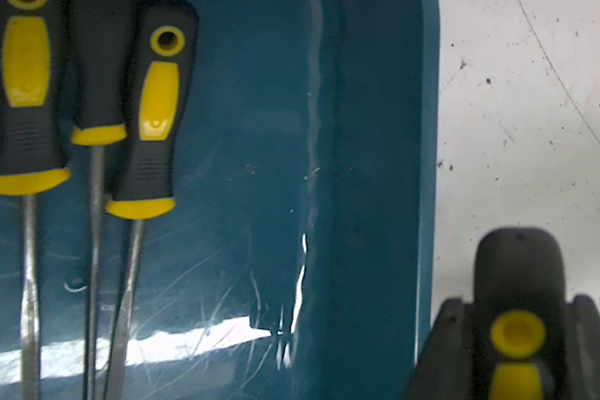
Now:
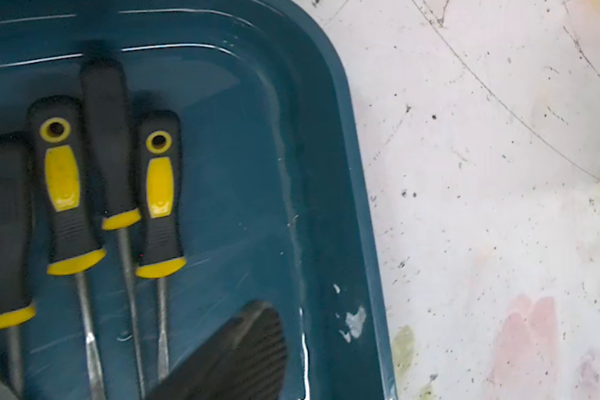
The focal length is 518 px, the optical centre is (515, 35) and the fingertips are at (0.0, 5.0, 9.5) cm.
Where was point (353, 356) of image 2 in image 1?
[368, 352]
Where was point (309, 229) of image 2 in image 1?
[333, 189]
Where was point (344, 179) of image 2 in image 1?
[408, 142]
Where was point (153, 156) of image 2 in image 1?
[157, 58]
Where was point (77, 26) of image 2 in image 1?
out of view
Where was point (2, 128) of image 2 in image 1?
out of view
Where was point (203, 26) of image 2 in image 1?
out of view
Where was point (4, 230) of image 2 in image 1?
out of view
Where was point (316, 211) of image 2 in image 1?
[346, 167]
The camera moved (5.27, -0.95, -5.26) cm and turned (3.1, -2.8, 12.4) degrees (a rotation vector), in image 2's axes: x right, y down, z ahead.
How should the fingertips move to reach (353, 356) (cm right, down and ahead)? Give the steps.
Match in image 1: (368, 352)
Lens distortion: small
Without the rotation = (368, 352) rotated by (-3.1, 2.8, -12.4) degrees = (466, 411)
Disparity in x = 466 - 353 = 113 px
Pixels from centre = 466 - 515 = -49 px
Depth = (focal length · move right - pixels from centre · move ahead) / disparity = (518 · 5.27 - (-49) · (-5.26)) / 113 = (2729.86 - 257.74) / 113 = 2472.12 / 113 = 21.9 cm
Right of the camera ≈ -6.8 cm
Down from the camera ≈ 12.7 cm
Offset = (right, down, depth) - fingertips = (-6.8, 12.7, 21.9) - (0.0, 5.0, 9.5) = (-6.8, 7.7, 12.4) cm
Between the fingers? no
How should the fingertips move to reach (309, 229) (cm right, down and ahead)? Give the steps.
Match in image 1: (333, 189)
Lens distortion: small
Without the rotation = (333, 189) rotated by (-3.1, 2.8, -12.4) degrees = (398, 251)
Disparity in x = 398 - 309 = 89 px
Pixels from centre = 398 - 515 = -117 px
Depth = (focal length · move right - pixels from centre · move ahead) / disparity = (518 · 5.27 - (-117) · (-5.26)) / 89 = (2729.86 - 615.42) / 89 = 2114.44 / 89 = 23.8 cm
Right of the camera ≈ -9.5 cm
Down from the camera ≈ 8.4 cm
Offset = (right, down, depth) - fingertips = (-9.5, 8.4, 23.8) - (0.0, 5.0, 9.5) = (-9.5, 3.4, 14.3) cm
Between the fingers? no
